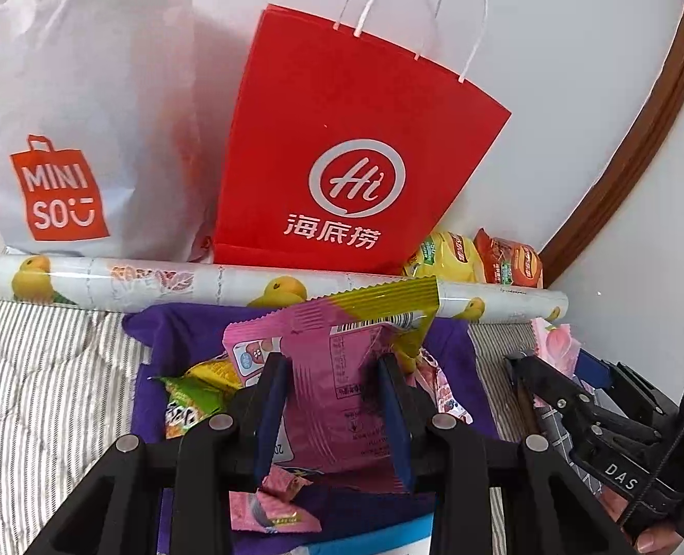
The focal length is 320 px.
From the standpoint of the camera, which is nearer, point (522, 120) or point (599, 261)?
point (522, 120)

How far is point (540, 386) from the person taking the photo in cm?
14.7

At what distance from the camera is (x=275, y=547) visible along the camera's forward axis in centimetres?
15.6

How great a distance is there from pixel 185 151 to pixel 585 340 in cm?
80.7

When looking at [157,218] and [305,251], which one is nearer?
[157,218]

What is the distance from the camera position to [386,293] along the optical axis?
12.3cm

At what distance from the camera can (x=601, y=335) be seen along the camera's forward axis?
0.52m

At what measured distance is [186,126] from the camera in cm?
22.3

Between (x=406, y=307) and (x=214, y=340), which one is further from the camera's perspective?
(x=214, y=340)

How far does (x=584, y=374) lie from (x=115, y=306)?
0.39 meters

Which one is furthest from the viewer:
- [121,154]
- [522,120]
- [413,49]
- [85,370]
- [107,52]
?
[522,120]

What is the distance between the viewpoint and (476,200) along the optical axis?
1.591 feet

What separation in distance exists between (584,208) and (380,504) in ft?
2.25

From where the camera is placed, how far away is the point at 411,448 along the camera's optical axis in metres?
0.07

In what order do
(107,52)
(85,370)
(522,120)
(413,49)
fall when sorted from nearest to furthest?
(107,52) → (85,370) → (413,49) → (522,120)

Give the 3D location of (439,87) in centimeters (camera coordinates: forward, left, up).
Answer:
(20.6, -7.6, 14.7)

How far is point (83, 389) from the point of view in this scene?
0.20 metres

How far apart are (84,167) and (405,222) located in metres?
0.29

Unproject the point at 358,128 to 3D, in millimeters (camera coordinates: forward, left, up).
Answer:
(224, -14, 115)

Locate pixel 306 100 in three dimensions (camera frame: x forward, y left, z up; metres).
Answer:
(0.199, 0.024, 0.126)

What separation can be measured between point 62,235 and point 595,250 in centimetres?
88.8

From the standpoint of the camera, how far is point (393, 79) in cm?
19.6

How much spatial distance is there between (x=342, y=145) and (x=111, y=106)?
17.4cm
